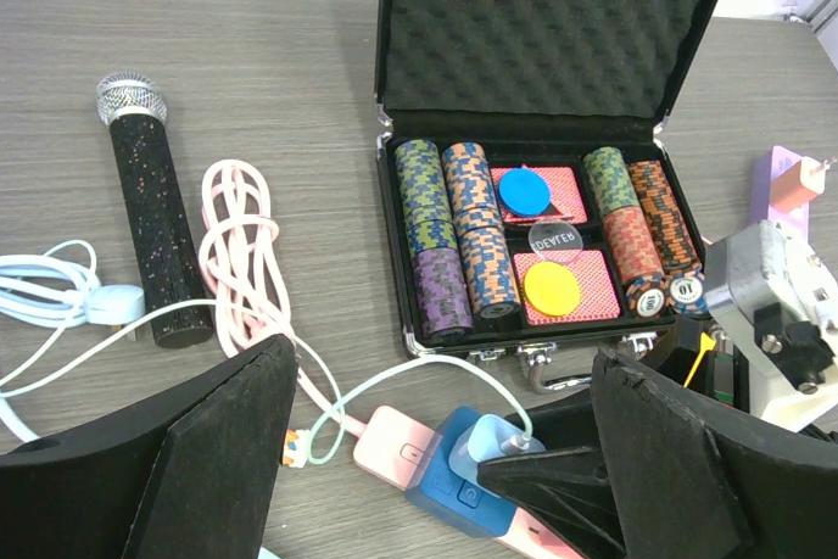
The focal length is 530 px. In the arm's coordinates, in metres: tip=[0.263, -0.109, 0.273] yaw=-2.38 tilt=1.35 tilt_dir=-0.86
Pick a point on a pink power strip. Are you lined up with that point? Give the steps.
Pink power strip: pixel (392, 443)
Where the gripper would land if it went straight down: (363, 480)
Gap right in the picture ≈ 0.016 m
Gap up in the picture ≈ 0.021 m
Picture right, in the arm's axes = (cos(yaw), sin(yaw)) = (cos(-2.38), sin(-2.38)) = (-0.724, -0.690)
Picture up, in the arm's axes = (-sin(yaw), cos(yaw)) = (0.690, -0.724)
Move = gap right × picture right + gap up × picture up = 0.016 × (-0.724, -0.690) + 0.021 × (0.690, -0.724) = (0.003, -0.026) m
Goal = tip + move = (0.263, -0.109) + (0.003, -0.026) = (0.266, -0.135) m
Length of the move = √(0.003² + (-0.026)²) = 0.026 m
Lined up (within 0.02 m)? 0.026 ≥ 0.02, so no
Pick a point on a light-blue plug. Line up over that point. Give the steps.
Light-blue plug: pixel (489, 441)
Where the gripper would land if it went straight down: (363, 480)
Gap right in the picture ≈ 0.054 m
Gap up in the picture ≈ 0.004 m
Picture right, in the arm's axes = (cos(yaw), sin(yaw)) = (cos(-2.38), sin(-2.38)) = (-0.724, -0.690)
Picture up, in the arm's axes = (-sin(yaw), cos(yaw)) = (0.690, -0.724)
Move = gap right × picture right + gap up × picture up = 0.054 × (-0.724, -0.690) + 0.004 × (0.690, -0.724) = (-0.036, -0.040) m
Goal = tip + move = (0.263, -0.109) + (-0.036, -0.040) = (0.227, -0.149) m
Length of the move = √((-0.036)² + (-0.040)²) = 0.054 m
Lined up to begin with (within 0.02 m)? 0.054 ≥ 0.02, so no
